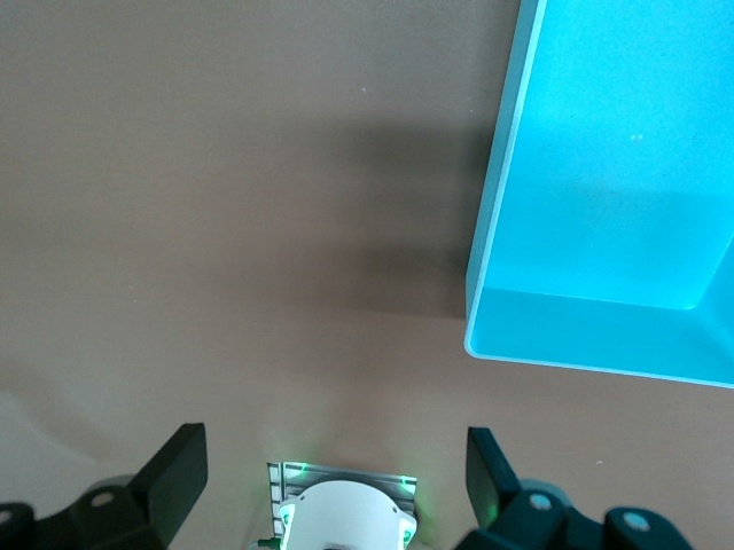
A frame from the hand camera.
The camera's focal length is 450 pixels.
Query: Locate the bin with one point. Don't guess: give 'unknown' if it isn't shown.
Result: (487, 311)
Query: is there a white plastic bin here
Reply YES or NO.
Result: NO
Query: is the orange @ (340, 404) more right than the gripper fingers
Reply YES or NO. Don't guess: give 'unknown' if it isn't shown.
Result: unknown
